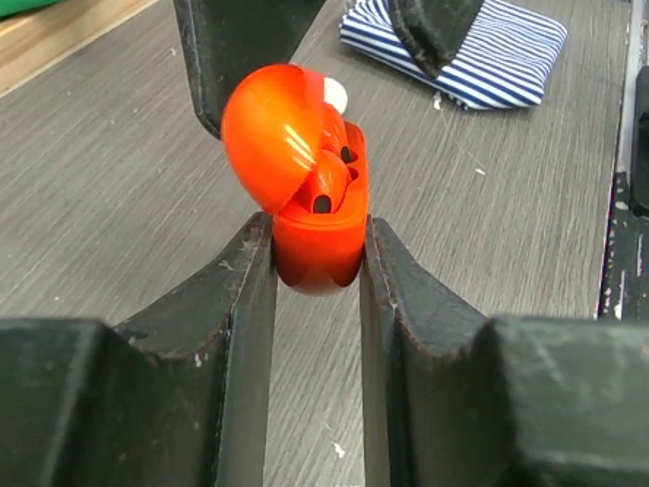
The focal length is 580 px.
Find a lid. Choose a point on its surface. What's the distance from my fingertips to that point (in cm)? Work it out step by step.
Where the fingertips would meet: at (313, 226), depth ≈ 14.9 cm
Lid: at (271, 122), depth ≈ 11.1 cm
Ahead = object depth - fingertip depth = 11.1 - 14.9 = -3.8 cm
Right of the fingertips ≈ -0.8 cm
Down from the fingertips ≈ -2.5 cm
Distance = sqrt(ahead^2 + right^2 + down^2) = sqrt((-3.8)^2 + (-0.8)^2 + (-2.5)^2) = 4.6 cm
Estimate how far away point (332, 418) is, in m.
0.30
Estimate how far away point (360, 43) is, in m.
0.52
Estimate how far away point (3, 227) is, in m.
0.38
